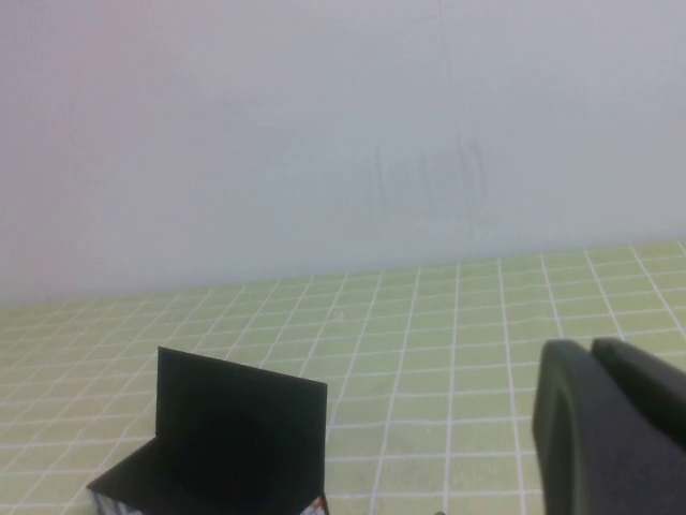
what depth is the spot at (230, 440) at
0.434 metres from the camera.
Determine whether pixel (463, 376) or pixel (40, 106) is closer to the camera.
The nearer one is pixel (463, 376).
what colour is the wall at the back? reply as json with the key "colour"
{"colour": "light grey"}
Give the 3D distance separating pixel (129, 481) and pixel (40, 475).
Approximately 0.131 metres.
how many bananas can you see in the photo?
there are no bananas in view.
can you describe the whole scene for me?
a black object with a flat upright panel sits at the lower left on a pale greenish surface marked with a grid of light lines. a plain, light wall fills the background. a blurry dark shape, probably part of the gripper, pokes in at the lower right.
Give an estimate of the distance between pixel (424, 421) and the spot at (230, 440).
Close to 0.151 metres.
